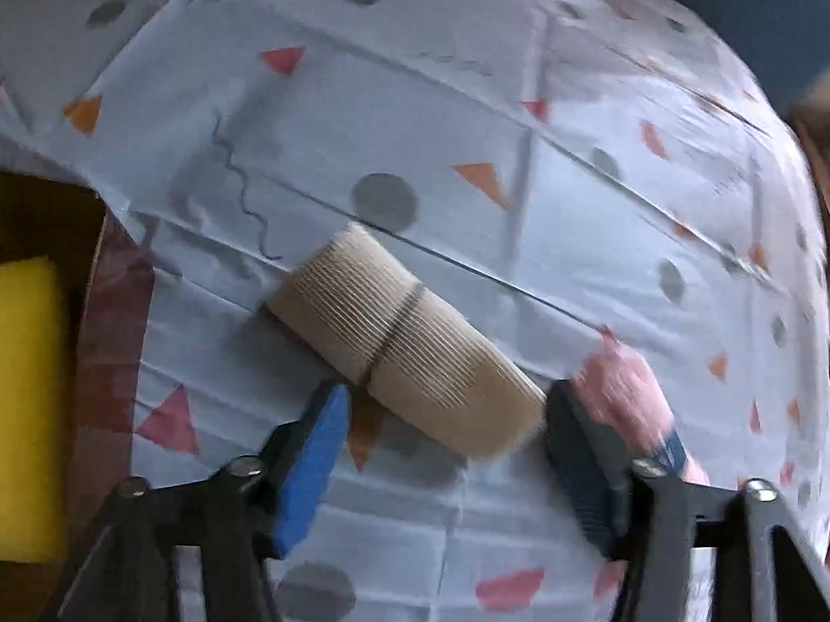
narrower than 2.5 cm, the beige ribbed cloth roll? Write 1 for yes and 0 for no.
0

ok so the beige ribbed cloth roll and the patterned sheet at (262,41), which one is further away from the camera in this shot
the patterned sheet

